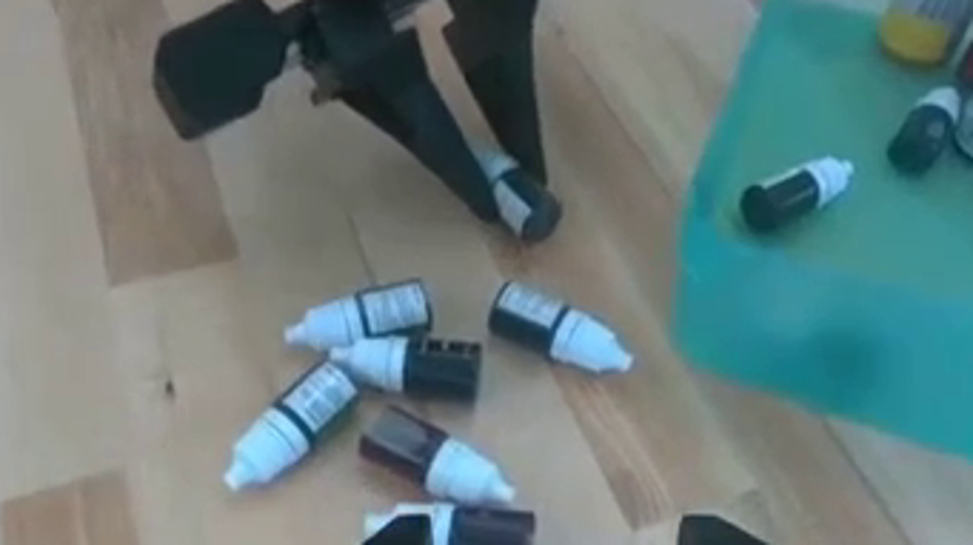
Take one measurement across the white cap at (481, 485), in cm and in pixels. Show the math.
Real span ~ 2.6 cm
Endpoints: (432, 461), (511, 500)
Apparent span = sqrt((511 - 432)**2 + (500 - 461)**2) = 88 px
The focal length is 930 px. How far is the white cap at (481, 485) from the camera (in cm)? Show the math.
Depth = focal length * real span / apparent span = 930 * 2.6 / 88 = 27.5 cm
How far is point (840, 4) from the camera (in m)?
0.436
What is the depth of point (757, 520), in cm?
28.3
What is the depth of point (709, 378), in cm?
31.2
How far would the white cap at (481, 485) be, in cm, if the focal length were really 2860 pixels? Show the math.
Depth = focal length * real span / apparent span = 2860 * 2.6 / 88 = 84.5 cm
